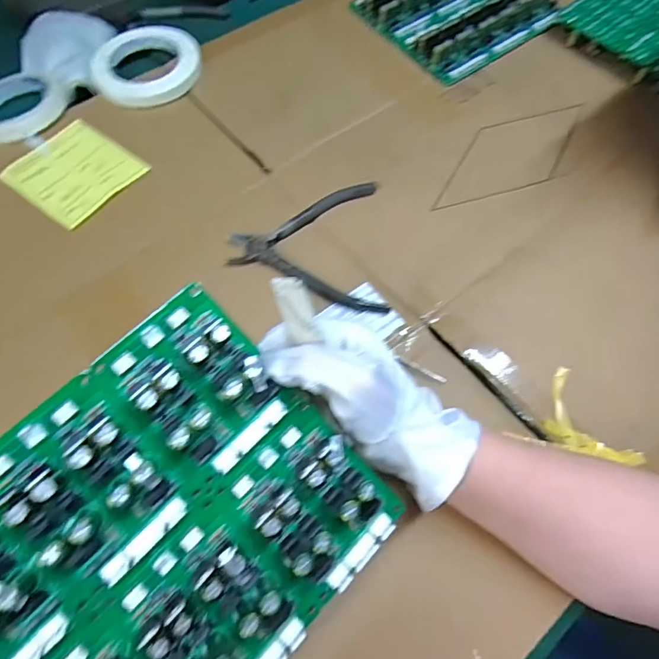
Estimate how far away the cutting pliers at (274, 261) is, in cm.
41.6
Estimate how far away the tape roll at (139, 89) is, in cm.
51.4
